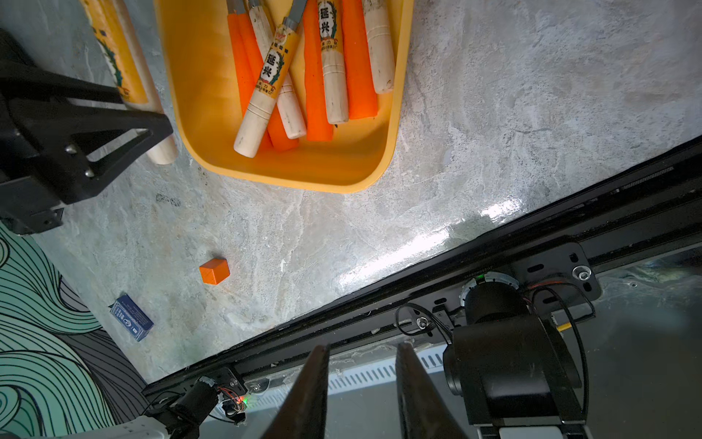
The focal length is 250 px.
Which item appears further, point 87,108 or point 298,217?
point 298,217

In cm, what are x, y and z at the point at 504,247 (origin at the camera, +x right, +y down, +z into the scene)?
(16.9, 3.3, 28.4)

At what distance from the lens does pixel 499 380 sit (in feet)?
0.56

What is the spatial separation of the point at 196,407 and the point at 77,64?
595 millimetres

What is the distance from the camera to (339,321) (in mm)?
385

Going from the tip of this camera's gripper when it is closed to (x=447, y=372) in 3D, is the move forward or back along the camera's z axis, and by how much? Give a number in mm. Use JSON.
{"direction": "forward", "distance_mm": 95}

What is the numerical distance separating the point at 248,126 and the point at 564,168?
12.71 inches

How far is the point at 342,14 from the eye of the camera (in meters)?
0.24

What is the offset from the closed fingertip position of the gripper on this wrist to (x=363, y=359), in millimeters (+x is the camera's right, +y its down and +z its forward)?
(8, 159, 293)

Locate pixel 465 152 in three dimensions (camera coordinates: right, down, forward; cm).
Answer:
(11.6, -6.5, 26.3)

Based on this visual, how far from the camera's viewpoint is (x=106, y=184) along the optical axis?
7.75 inches

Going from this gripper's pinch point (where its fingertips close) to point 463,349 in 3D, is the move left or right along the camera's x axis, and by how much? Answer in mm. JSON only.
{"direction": "right", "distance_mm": 83}

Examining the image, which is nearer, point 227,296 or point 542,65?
point 542,65

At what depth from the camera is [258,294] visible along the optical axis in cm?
42.3

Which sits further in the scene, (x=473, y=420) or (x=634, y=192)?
(x=634, y=192)

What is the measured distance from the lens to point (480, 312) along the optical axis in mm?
251

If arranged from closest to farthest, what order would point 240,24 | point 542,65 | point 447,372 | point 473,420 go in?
point 473,420 → point 447,372 → point 542,65 → point 240,24

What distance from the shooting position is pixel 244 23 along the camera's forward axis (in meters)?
0.27

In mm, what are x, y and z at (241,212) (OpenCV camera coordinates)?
(-179, -6, 380)

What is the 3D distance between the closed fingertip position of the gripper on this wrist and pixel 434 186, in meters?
0.22

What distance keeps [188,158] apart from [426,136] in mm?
353

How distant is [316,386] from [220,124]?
0.31m

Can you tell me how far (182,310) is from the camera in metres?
0.50

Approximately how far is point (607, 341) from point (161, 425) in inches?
27.26

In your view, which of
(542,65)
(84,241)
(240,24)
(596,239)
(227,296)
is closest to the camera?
(542,65)

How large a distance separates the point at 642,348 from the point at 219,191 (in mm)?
559

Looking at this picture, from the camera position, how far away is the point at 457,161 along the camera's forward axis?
0.882ft
